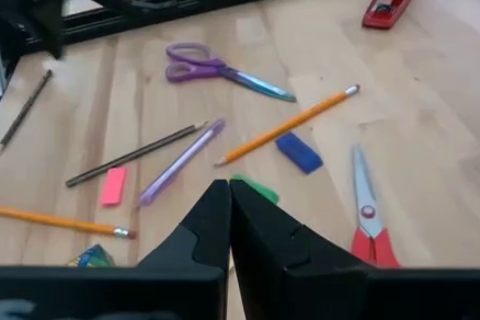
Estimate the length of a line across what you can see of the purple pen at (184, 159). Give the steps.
Actual size ≈ 13.2 cm
Edges: (140, 204), (224, 120)
Apparent size = √((224 - 140)² + (204 - 120)²) = 119 px
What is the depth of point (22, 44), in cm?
61.6
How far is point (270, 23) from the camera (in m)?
0.529
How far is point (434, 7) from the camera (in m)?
0.474
